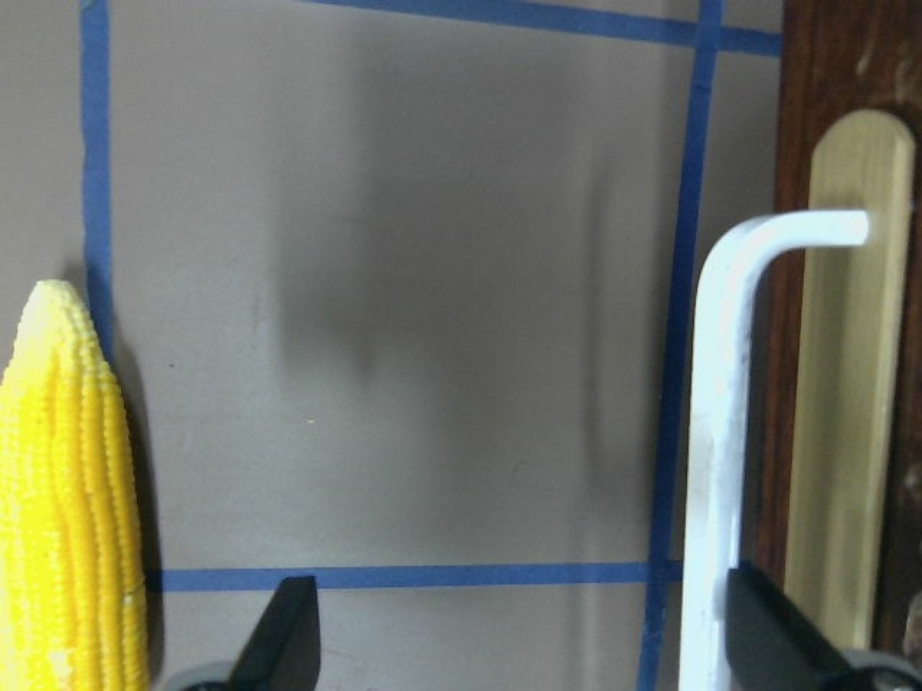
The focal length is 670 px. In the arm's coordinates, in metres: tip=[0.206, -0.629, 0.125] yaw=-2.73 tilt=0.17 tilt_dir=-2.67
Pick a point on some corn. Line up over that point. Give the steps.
Corn: at (65, 504)
Going straight down, the gripper lands at: (442, 449)
Offset right in the image ≈ -0.135 m
Offset up in the image ≈ 0.000 m
Image right, in the arm's axes = (cos(yaw), sin(yaw)) = (cos(-2.73), sin(-2.73)) = (-0.916, -0.400)
Image up, in the arm's axes = (-sin(yaw), cos(yaw)) = (0.400, -0.916)
Move = offset right × image right + offset up × image up = -0.135 × (-0.916, -0.400) + 0.000 × (0.400, -0.916) = (0.124, 0.054) m
New position = tip + move = (0.206, -0.629) + (0.124, 0.054) = (0.330, -0.575) m
Length of the move = √(0.124² + 0.054²) = 0.135 m
Lined up to begin with (within 0.02 m)? 0.135 ≥ 0.02, so no
